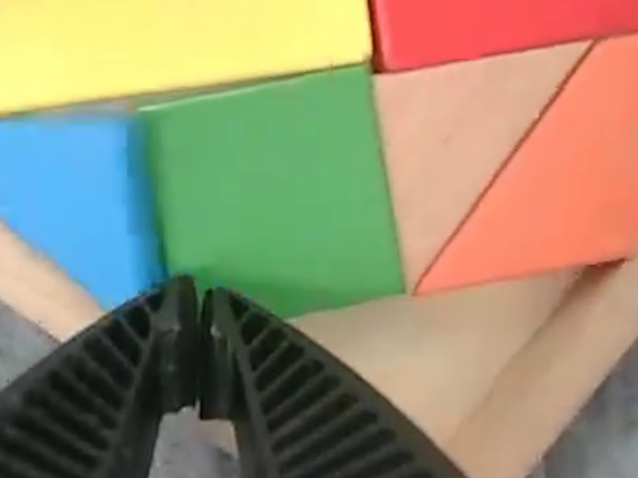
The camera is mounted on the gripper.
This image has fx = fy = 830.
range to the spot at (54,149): 12 cm
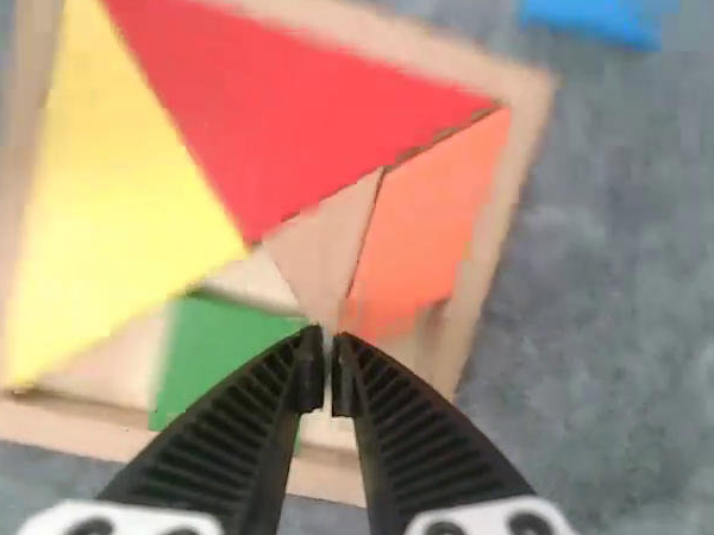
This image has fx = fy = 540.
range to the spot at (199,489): 8 cm
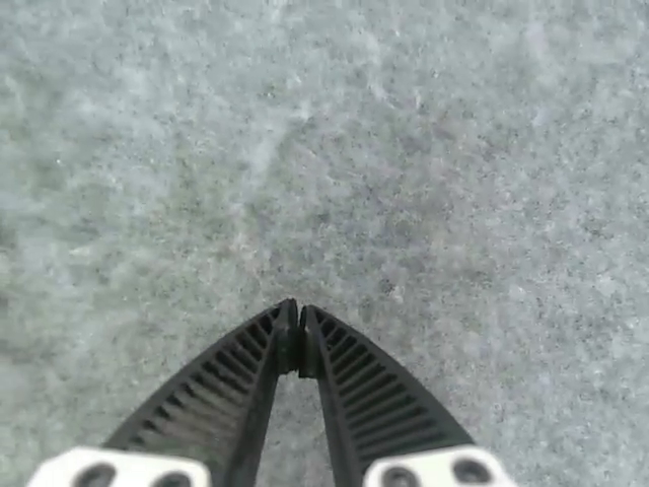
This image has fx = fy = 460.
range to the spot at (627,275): 18 cm
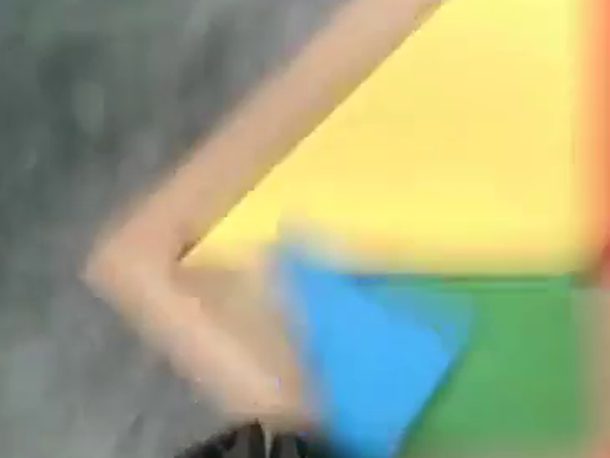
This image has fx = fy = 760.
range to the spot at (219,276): 14 cm
